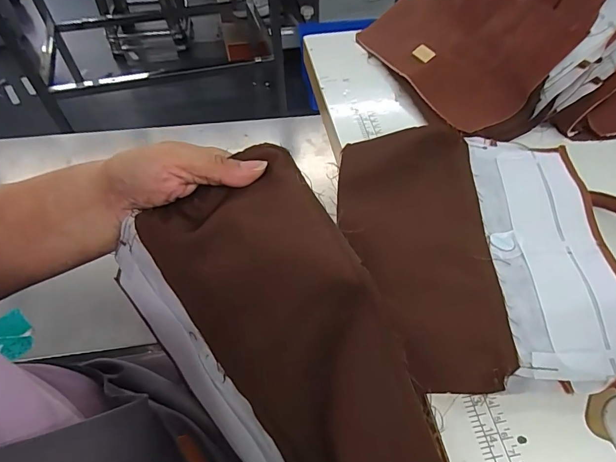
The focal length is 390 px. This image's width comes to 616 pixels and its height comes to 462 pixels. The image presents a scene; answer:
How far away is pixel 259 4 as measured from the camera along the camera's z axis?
1943 mm

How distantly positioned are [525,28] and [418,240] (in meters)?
0.286

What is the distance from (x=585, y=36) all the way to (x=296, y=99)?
1.664 metres

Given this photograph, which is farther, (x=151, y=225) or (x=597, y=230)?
(x=597, y=230)

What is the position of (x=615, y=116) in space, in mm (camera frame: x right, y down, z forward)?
(315, -115, 393)

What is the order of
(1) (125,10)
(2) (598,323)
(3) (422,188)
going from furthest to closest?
1. (1) (125,10)
2. (3) (422,188)
3. (2) (598,323)

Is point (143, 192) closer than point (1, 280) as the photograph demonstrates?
Yes

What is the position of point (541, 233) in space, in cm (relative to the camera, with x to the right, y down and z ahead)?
(19.7, 0.3, 32.0)

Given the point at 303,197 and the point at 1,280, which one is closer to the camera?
the point at 303,197

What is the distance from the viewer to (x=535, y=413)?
0.773 feet

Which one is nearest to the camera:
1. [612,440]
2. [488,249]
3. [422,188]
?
[612,440]

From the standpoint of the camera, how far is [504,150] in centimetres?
38.2

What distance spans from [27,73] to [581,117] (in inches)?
82.90

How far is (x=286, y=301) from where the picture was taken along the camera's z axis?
0.215 meters

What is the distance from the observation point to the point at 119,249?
1.009ft

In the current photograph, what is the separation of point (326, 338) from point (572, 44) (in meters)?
0.384

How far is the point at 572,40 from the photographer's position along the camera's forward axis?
15.06 inches

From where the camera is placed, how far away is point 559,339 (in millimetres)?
258

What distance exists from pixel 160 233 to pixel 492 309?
23.7 cm

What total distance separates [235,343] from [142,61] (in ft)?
7.117

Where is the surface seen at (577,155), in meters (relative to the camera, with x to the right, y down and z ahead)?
(0.280, -0.076, 0.397)

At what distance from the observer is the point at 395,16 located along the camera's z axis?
0.535 meters

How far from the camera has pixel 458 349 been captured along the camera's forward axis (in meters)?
0.255
